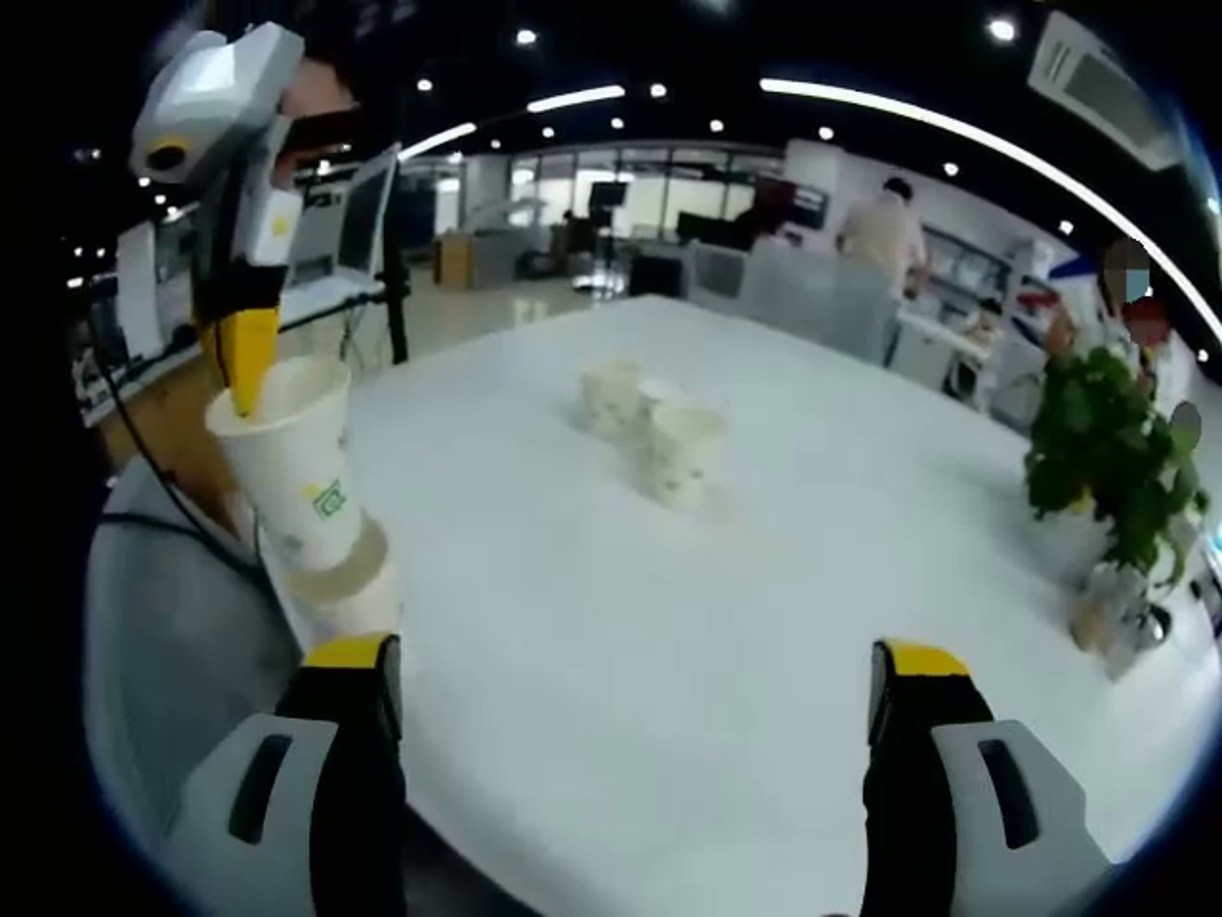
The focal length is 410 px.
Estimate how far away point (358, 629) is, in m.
0.16
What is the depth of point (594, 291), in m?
4.54
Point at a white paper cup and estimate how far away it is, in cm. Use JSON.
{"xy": [684, 430], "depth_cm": 35.3}
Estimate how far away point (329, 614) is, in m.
0.15
